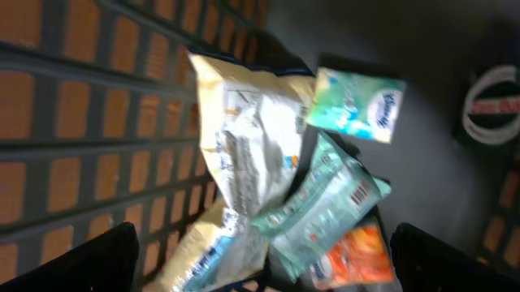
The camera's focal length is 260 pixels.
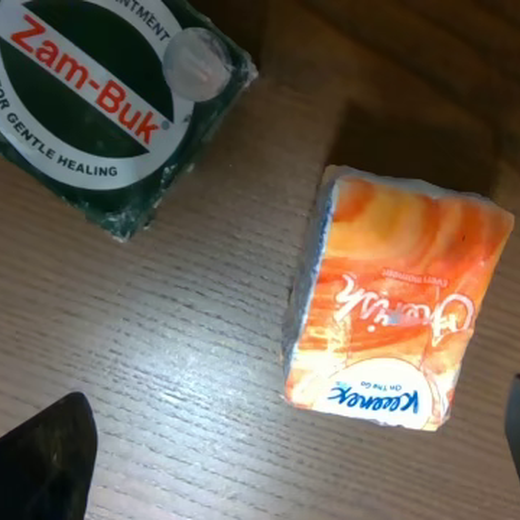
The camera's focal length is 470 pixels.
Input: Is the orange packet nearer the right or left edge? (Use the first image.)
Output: right
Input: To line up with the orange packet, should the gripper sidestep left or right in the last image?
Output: right
